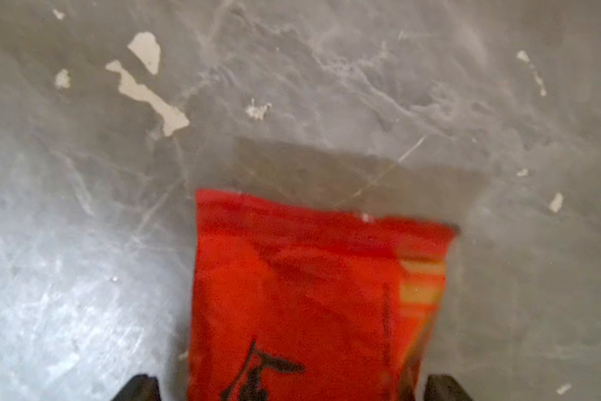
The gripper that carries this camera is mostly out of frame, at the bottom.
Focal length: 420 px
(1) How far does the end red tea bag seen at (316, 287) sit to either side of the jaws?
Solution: Something like 0.6 centimeters right.
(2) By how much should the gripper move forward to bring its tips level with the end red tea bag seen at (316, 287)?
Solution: Around 0.5 centimeters forward.
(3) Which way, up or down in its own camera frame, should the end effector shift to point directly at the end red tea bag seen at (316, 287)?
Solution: Up from the camera's view.
